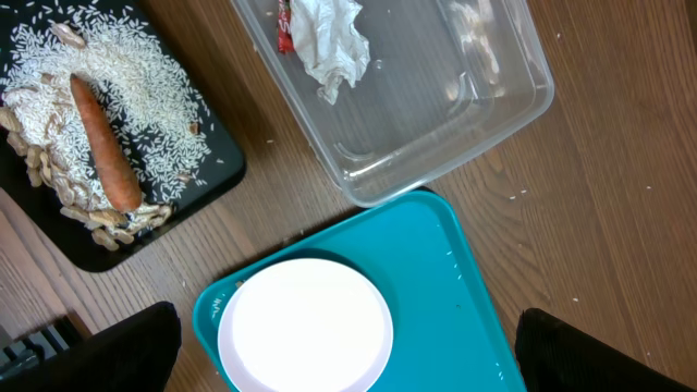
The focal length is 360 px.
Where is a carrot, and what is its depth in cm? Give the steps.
Pixel: (114, 172)
Edge pixels: (81, 80), (130, 211)
Size in pixels = sqrt((130 - 81)**2 + (211 - 80)**2) = 140 px
Real size ~ 12.3 cm
Depth = focal length * real size / size in pixels = 360 * 12.3 / 140 = 31.6 cm
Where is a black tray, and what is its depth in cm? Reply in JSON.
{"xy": [66, 232], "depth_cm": 33.2}
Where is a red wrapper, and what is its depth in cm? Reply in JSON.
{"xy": [286, 48], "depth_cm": 32.2}
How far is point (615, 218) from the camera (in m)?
0.424
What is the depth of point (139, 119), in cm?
32.5
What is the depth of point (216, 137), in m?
0.338
